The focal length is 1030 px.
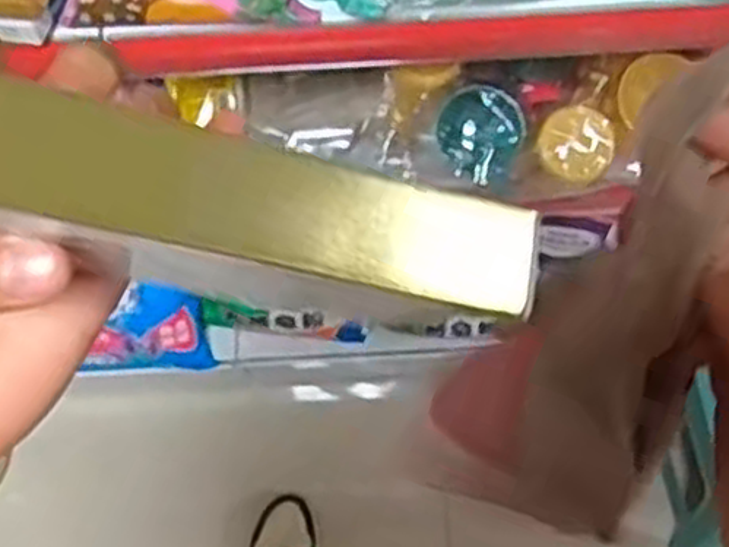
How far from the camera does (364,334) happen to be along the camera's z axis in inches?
59.71

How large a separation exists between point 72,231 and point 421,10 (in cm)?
62.2

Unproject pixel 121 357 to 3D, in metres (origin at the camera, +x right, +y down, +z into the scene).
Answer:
(-0.350, 0.121, 1.498)

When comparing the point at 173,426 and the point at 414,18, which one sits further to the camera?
the point at 173,426

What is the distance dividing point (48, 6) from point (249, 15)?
0.560 ft

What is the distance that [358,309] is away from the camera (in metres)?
1.502

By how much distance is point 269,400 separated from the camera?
165.2 cm

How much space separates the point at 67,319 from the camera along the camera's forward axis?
1.015ft

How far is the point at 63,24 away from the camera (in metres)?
0.864

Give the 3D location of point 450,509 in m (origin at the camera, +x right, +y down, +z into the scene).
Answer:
(0.135, 0.368, 1.618)

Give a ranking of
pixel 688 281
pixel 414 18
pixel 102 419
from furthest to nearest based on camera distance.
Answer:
pixel 102 419
pixel 414 18
pixel 688 281

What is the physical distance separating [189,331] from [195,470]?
28.7 cm

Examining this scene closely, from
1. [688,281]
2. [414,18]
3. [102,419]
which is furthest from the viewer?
[102,419]

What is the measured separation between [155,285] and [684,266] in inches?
47.11

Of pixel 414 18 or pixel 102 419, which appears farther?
pixel 102 419

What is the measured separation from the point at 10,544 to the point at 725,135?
1.547 metres

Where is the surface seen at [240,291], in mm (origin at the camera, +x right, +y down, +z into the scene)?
(-175, 25, 1457)

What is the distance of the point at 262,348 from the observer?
60.39 inches

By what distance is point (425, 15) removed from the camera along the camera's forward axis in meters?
0.826

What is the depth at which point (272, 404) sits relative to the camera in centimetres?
165.0

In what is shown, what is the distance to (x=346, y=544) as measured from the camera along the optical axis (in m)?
1.619

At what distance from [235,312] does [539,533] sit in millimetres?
605
